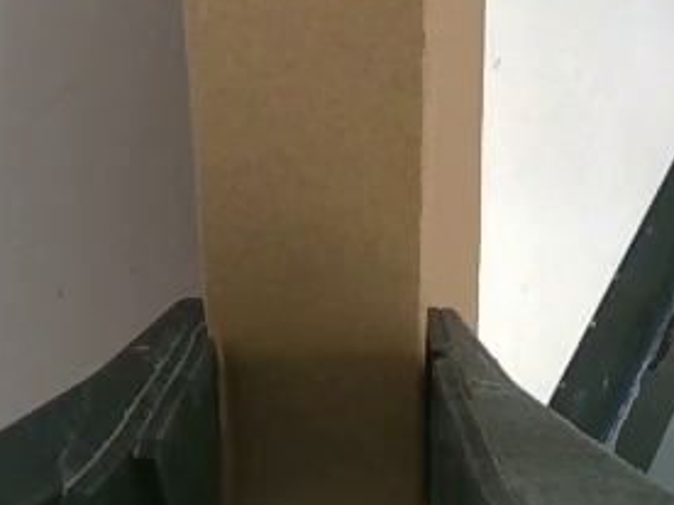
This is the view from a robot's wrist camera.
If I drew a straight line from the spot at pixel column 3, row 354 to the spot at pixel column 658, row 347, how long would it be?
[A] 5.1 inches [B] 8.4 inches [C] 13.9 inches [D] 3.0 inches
C
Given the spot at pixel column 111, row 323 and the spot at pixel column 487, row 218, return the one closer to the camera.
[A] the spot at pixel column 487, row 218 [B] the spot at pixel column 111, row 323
B
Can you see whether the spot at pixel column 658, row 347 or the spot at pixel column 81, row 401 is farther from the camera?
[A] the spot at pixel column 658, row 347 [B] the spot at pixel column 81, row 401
A
